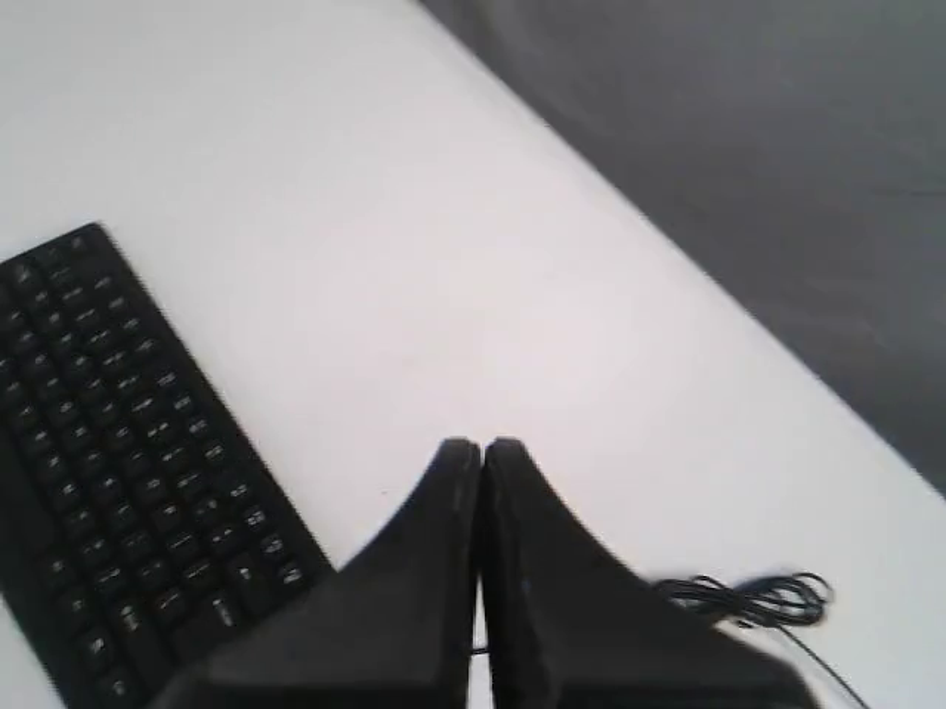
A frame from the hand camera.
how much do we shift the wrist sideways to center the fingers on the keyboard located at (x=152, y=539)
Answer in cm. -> Left by 17.0 cm.
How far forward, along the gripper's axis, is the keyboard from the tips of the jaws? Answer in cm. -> ~23.0 cm.
